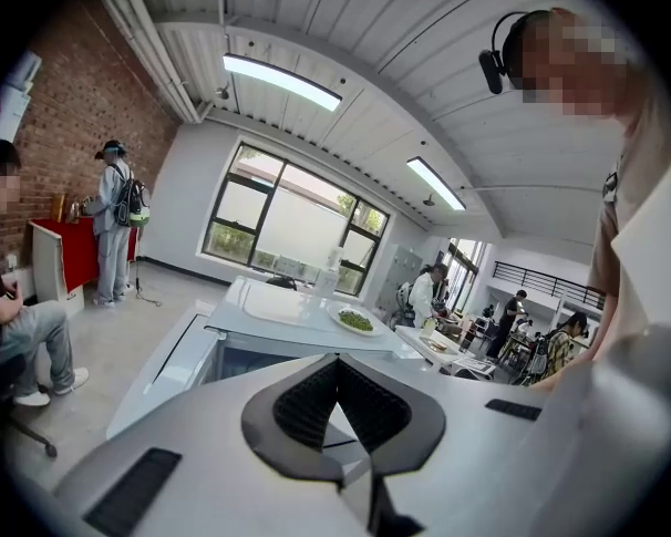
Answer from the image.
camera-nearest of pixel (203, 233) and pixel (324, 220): pixel (203, 233)
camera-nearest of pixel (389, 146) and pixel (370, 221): pixel (389, 146)
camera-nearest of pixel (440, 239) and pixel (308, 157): pixel (308, 157)
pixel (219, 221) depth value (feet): 9
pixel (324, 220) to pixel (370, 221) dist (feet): 4
